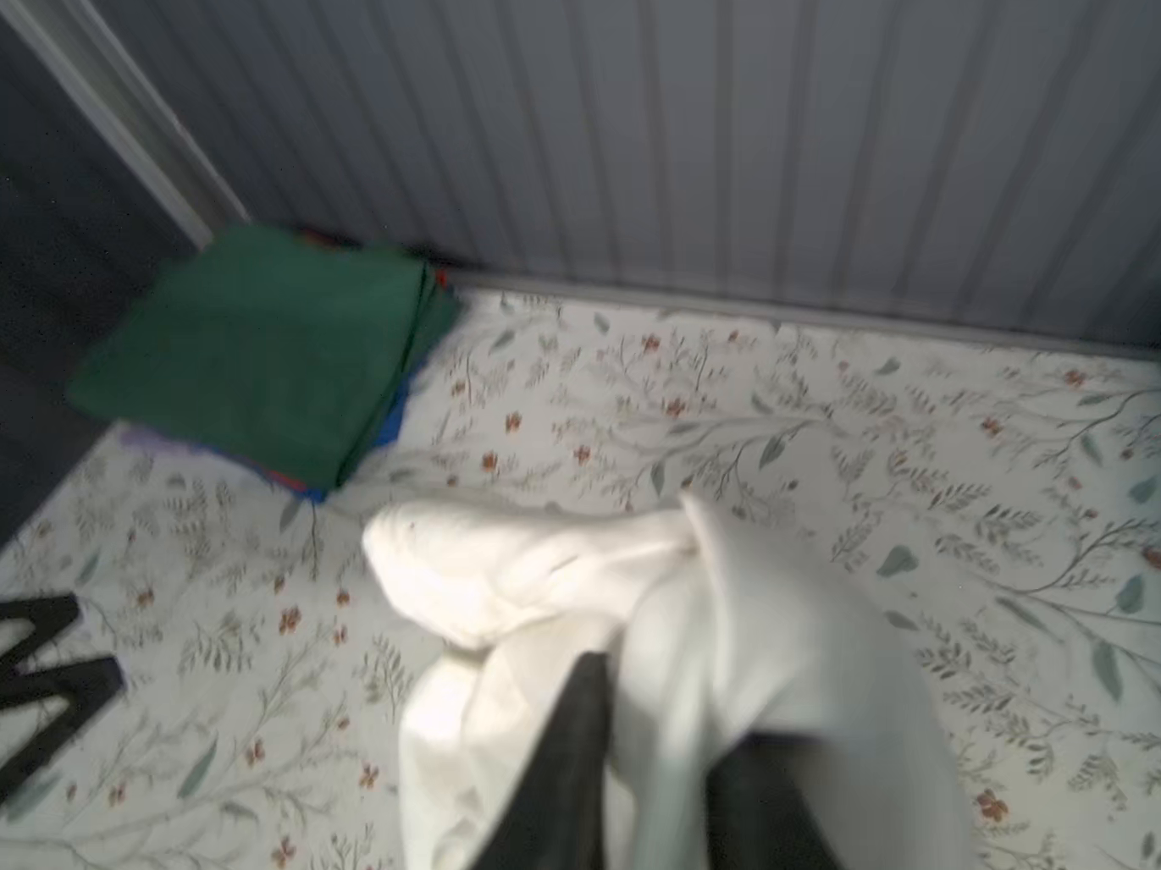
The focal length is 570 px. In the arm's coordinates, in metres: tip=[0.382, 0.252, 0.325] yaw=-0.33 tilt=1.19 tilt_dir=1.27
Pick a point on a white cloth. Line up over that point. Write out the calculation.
White cloth: pixel (745, 641)
Going straight down, the gripper lands at: (651, 684)
Offset right in the picture: about 0.014 m
Offset up in the picture: about -0.001 m
Picture right, in the arm's axes = (cos(yaw), sin(yaw)) = (cos(-0.33), sin(-0.33)) = (0.946, -0.324)
Picture up, in the arm's axes = (-sin(yaw), cos(yaw)) = (0.324, 0.946)
Move = offset right * picture right + offset up * picture up = 0.014 * (0.946, -0.324) + (-0.001) * (0.324, 0.946) = (0.013, -0.005) m
Goal = tip + move = (0.382, 0.252) + (0.013, -0.005) = (0.395, 0.247) m
Length of the move = sqrt(0.013^2 + (-0.005)^2) = 0.014 m
Lined up already (within 0.02 m)? 0.014 < 0.02, so yes
